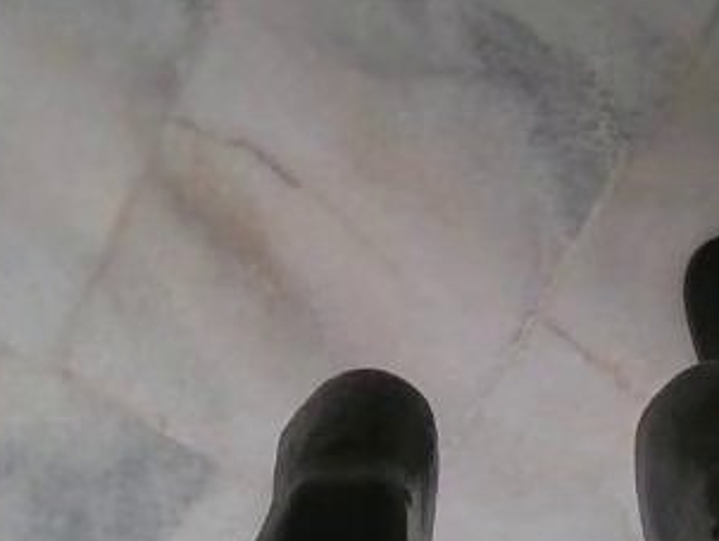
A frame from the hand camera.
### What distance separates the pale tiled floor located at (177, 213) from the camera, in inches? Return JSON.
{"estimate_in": 26}

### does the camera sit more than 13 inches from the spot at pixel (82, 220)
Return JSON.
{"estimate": true}

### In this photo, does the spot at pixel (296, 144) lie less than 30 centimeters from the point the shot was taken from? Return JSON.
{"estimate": false}

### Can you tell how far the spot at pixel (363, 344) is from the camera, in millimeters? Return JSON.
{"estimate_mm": 631}

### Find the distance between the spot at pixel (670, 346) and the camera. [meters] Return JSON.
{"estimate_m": 0.58}

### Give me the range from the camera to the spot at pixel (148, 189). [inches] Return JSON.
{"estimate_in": 26}

